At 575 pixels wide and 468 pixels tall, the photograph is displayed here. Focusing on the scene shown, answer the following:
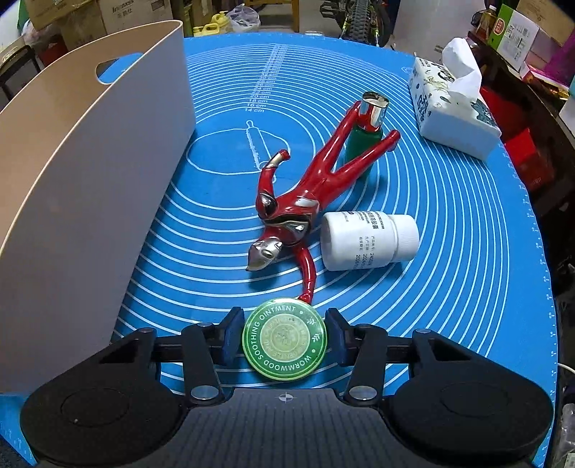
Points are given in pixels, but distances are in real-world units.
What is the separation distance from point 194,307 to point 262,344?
68 millimetres

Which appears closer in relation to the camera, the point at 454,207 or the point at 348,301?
the point at 348,301

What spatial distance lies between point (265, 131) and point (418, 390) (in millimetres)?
244

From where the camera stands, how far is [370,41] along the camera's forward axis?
527 mm

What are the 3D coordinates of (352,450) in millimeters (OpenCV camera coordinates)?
(13, 38, 40)

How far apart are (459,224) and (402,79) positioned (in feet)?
0.821

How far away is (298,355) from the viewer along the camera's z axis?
0.397 ft

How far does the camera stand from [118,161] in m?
0.120

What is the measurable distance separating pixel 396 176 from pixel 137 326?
0.791ft

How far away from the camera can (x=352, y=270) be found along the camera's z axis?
0.596 ft

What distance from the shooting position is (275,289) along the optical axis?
17.5cm

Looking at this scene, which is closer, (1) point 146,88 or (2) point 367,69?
(1) point 146,88

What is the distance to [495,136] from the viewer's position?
0.656ft

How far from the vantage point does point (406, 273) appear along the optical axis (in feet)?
0.595

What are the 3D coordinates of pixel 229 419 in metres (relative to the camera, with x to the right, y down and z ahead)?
(-0.012, 0.035, 0.049)

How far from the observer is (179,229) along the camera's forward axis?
19.3 centimetres

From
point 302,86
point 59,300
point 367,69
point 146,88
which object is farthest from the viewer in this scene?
point 367,69

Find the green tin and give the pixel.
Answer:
(284,342)
